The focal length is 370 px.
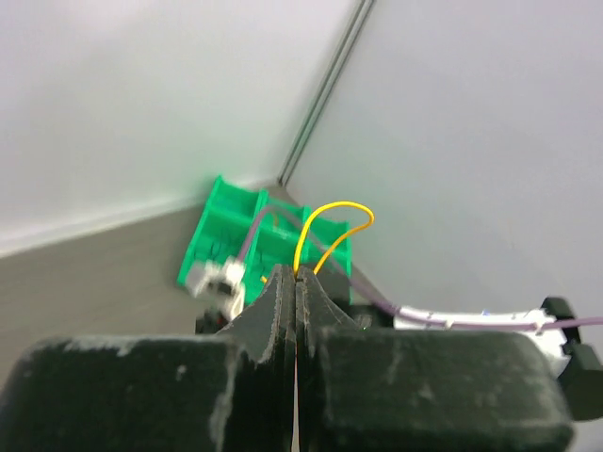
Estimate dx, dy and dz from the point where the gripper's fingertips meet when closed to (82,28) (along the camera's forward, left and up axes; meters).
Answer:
(0.376, 0.313, 0.305)

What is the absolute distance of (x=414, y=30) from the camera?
79.5 cm

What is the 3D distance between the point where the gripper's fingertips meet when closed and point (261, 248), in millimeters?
745

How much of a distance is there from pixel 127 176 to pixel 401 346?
834mm

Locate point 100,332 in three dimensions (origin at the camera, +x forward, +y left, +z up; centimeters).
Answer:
(63.2, 34.8, -18.1)

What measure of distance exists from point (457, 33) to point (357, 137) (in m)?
0.323

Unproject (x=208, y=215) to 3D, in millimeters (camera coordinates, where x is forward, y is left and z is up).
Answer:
(828, 210, 29)

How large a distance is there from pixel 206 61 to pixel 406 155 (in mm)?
489

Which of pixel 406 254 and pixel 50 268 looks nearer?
pixel 50 268

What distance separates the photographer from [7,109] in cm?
53.5

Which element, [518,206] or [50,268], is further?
[518,206]

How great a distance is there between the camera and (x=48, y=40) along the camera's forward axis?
50.8cm

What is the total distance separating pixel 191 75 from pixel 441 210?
23.91 inches

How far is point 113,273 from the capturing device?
0.717 metres

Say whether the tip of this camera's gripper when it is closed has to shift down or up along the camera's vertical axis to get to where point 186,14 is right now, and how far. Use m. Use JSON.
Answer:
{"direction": "up", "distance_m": 0.375}

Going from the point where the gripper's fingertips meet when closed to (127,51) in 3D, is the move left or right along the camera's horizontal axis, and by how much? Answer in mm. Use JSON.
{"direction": "left", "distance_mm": 278}

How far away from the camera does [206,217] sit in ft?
2.702

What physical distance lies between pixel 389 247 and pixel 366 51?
49.1cm

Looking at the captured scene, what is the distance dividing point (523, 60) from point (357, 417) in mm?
824

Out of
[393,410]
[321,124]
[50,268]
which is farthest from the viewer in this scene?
[321,124]

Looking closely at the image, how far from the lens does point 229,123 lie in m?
0.860

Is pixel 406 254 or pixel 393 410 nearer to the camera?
pixel 393 410

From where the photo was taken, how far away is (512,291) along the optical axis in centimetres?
78.9

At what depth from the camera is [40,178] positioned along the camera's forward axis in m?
0.644

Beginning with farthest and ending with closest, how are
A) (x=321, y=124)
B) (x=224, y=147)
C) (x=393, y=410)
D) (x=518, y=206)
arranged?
(x=321, y=124)
(x=224, y=147)
(x=518, y=206)
(x=393, y=410)

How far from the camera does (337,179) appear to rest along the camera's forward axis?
1.043 metres

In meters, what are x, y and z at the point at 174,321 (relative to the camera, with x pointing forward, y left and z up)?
(0.699, 0.242, -0.178)
